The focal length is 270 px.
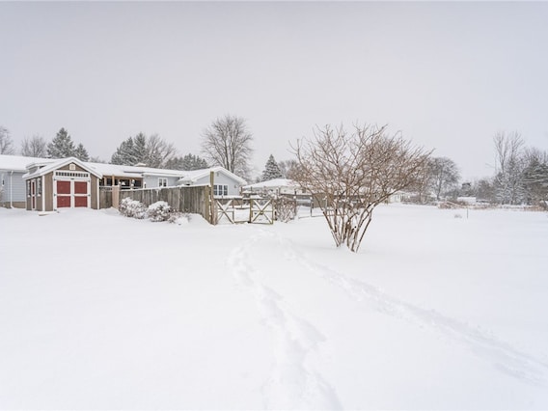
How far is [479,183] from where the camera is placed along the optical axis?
2146 inches

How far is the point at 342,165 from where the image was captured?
21.9 feet

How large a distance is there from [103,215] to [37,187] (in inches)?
265

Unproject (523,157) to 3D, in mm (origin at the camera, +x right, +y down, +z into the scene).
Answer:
(34064, -6562, 39237)

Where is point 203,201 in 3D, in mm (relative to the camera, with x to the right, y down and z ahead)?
(-3201, -202, 12199)

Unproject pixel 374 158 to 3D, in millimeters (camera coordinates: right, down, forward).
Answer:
(2258, -1057, 6292)

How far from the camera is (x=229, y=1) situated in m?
17.3

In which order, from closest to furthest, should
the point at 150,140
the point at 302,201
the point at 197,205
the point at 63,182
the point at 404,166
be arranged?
1. the point at 404,166
2. the point at 197,205
3. the point at 63,182
4. the point at 302,201
5. the point at 150,140

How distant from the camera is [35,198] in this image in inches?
643

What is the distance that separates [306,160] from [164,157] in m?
42.0

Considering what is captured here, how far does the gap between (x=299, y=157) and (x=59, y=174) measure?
15.7 metres

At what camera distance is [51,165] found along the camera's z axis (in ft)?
49.1

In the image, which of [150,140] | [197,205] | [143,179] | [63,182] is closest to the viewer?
[197,205]

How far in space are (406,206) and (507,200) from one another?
17.8 m

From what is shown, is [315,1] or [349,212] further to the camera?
[315,1]

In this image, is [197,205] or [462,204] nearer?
[197,205]

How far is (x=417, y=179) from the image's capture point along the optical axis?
6.44 meters

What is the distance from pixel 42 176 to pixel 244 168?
2781cm

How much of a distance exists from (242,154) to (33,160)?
2477cm

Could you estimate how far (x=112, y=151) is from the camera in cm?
5560

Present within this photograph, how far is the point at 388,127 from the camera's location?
675 cm

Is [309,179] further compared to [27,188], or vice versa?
[27,188]

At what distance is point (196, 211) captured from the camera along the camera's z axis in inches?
493
